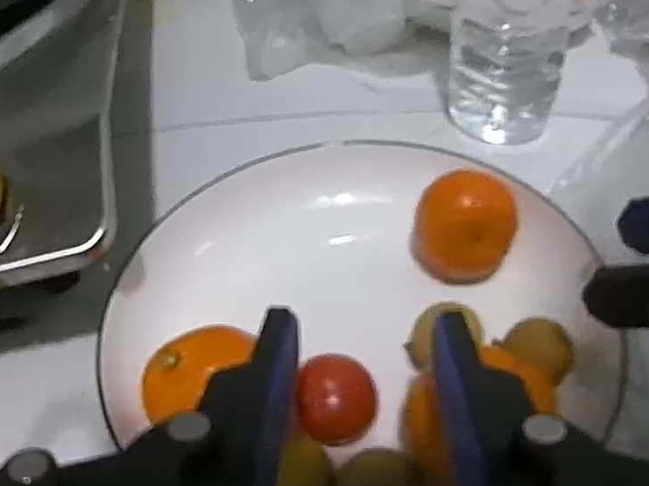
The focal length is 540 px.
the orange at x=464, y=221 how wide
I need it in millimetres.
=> about 38 mm
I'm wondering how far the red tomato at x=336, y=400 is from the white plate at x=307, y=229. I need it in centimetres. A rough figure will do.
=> about 9 cm
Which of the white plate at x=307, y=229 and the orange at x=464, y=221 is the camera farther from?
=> the white plate
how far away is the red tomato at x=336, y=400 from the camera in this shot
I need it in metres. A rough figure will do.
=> about 0.15 m
